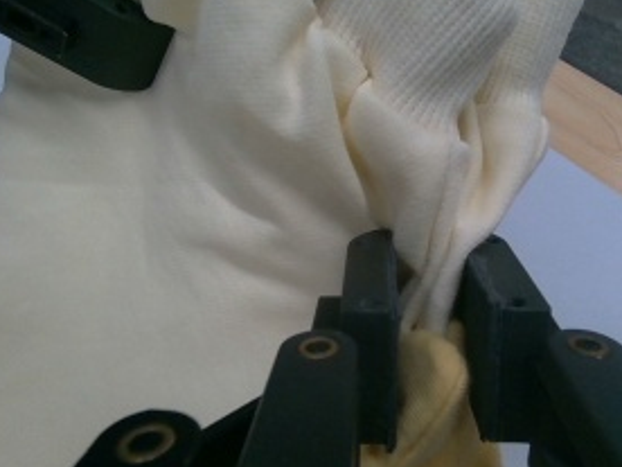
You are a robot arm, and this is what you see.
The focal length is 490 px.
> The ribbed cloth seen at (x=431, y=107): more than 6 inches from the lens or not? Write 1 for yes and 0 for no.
0
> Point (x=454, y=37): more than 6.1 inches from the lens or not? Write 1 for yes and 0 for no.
0
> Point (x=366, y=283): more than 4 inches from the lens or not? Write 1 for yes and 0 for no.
0
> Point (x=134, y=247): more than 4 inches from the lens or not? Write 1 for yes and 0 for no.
1
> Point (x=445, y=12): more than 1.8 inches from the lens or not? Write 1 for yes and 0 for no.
1
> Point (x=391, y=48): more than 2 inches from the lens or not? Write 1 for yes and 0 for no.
1
